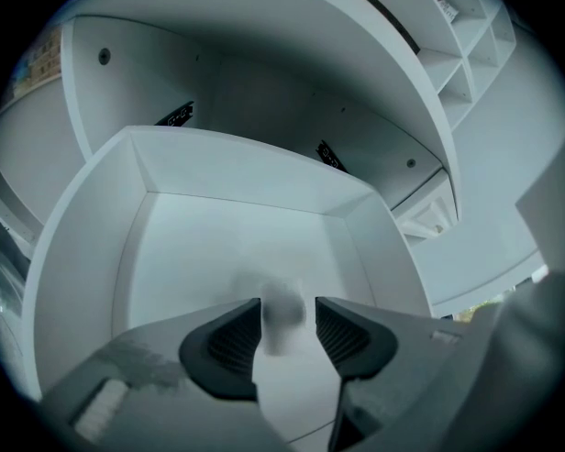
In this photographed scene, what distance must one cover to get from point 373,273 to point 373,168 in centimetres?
18.6

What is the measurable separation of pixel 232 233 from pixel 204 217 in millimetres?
37

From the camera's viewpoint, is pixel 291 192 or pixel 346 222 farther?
pixel 346 222

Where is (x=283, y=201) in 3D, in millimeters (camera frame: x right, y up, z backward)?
(2, 33, -184)

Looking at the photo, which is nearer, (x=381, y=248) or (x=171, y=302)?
(x=171, y=302)

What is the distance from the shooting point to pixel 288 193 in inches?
6.88

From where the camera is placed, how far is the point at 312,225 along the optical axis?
0.205 metres

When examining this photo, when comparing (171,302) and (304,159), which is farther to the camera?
(304,159)

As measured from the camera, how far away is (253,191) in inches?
6.36

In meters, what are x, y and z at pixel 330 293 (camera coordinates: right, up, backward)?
(0.059, -0.084, -0.156)

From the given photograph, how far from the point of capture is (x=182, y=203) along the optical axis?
0.461 ft

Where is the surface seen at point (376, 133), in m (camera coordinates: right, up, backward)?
(0.179, 0.178, -0.205)

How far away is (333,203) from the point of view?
8.05 inches

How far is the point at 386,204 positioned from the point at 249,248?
0.207 meters

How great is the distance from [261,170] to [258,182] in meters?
0.018

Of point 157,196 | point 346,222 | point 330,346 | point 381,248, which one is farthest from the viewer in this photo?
point 346,222

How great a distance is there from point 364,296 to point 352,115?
370 mm

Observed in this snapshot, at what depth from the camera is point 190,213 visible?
0.141 metres

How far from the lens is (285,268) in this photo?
0.502 ft

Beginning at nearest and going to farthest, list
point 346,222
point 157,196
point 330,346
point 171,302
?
point 330,346 → point 171,302 → point 157,196 → point 346,222

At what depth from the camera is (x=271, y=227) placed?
6.88 inches

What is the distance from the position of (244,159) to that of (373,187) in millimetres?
200

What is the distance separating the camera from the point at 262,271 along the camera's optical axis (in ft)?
0.461
